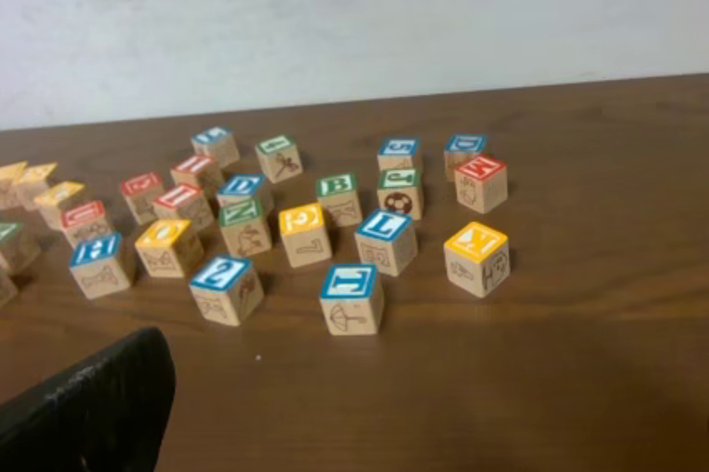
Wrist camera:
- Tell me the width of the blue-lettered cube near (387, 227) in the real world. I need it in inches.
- 1.6 inches
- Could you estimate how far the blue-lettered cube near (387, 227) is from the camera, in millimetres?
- 360 millimetres
